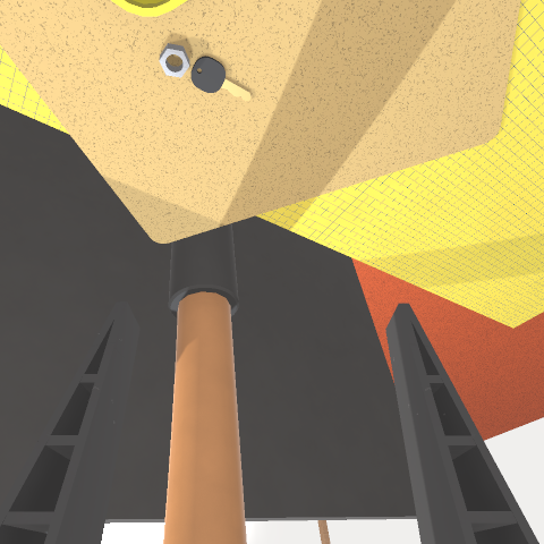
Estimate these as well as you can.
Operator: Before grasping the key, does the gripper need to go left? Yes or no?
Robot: Yes.
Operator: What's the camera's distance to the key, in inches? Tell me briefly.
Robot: Close to 12.6 in.
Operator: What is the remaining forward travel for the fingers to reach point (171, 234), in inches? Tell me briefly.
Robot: 9.1 in ahead.
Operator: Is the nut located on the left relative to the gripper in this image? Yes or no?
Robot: Yes.
